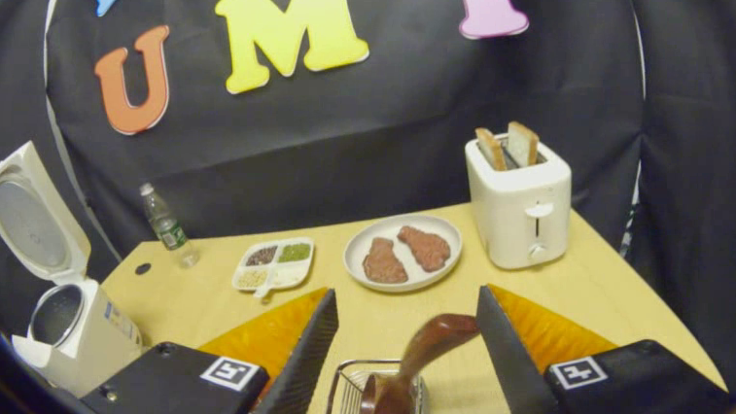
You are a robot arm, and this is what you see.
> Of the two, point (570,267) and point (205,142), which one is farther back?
Looks like point (205,142).
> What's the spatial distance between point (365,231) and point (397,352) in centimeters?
The distance is about 27.6 centimeters.
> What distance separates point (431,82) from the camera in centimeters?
61.2 centimeters, roughly.
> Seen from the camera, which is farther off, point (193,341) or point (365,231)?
Farther: point (365,231)
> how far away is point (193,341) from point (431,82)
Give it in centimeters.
Roughly 72.9 centimeters.
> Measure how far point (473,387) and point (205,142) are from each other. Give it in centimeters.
Around 77.7 centimeters, point to point.
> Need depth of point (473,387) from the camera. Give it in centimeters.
26.0 centimeters from the camera.
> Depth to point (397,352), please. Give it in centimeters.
Somewhere near 33.8 centimeters.
